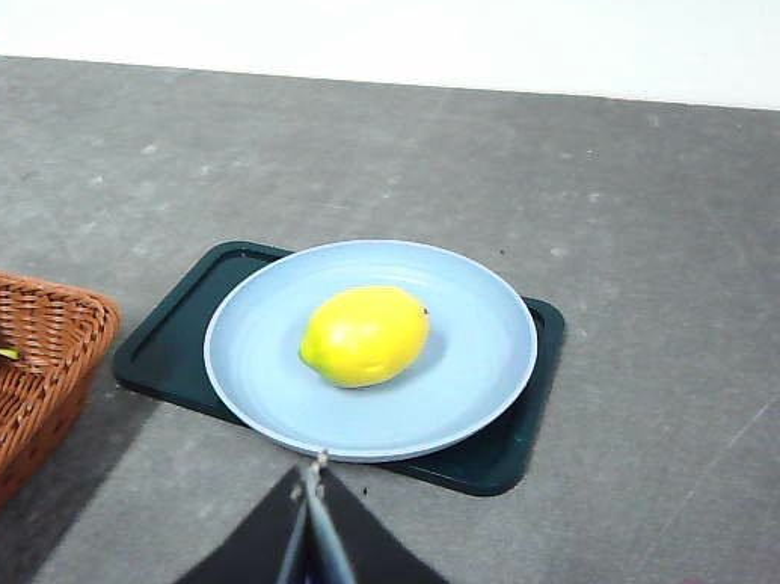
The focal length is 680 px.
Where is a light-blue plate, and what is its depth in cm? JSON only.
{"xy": [469, 373], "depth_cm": 40.8}
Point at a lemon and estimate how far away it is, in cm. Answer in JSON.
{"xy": [365, 332], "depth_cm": 37.2}
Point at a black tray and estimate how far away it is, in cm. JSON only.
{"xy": [157, 362], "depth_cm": 44.5}
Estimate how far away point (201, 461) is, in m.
0.39
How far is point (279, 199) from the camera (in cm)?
59.0
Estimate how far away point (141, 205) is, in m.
0.60
